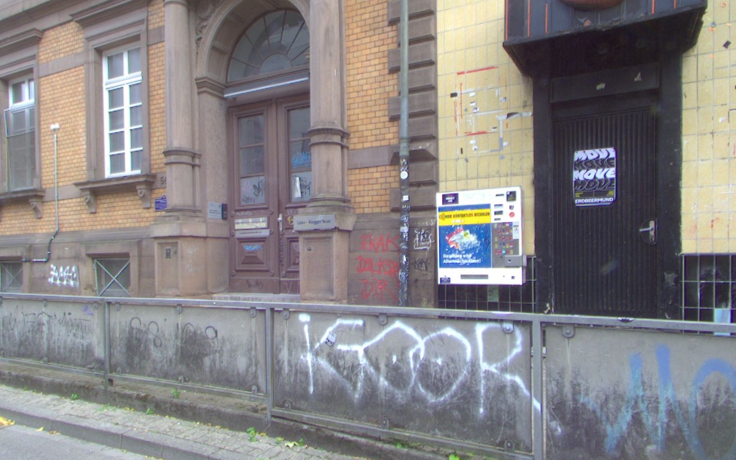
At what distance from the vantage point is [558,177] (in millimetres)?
6314

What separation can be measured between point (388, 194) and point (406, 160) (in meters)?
0.58

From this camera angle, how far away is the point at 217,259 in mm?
8315

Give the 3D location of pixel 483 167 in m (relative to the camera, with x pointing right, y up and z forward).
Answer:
(1.36, 0.71, 6.49)

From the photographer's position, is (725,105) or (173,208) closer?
(725,105)

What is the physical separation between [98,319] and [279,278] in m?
3.32

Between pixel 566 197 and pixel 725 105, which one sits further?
pixel 566 197

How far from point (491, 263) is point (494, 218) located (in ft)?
1.55

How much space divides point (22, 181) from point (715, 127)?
38.3 ft

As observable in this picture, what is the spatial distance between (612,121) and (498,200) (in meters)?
1.53

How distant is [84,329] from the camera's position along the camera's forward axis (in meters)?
5.24

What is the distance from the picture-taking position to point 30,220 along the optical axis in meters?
10.1

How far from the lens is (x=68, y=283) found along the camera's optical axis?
30.1 feet

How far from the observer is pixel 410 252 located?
6.52 meters

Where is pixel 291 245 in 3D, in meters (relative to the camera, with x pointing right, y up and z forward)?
(-1.20, -0.23, 8.13)

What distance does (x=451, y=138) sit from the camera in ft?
21.9

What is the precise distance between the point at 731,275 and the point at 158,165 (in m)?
7.92

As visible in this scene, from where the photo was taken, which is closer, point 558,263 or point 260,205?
point 558,263

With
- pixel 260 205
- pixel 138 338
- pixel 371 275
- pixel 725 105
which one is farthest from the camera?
pixel 260 205

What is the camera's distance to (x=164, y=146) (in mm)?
8621

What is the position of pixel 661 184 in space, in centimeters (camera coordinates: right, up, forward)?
(308, 45, 589)

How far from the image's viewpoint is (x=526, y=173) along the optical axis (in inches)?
247

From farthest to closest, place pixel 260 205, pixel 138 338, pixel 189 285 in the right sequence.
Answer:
pixel 260 205, pixel 189 285, pixel 138 338
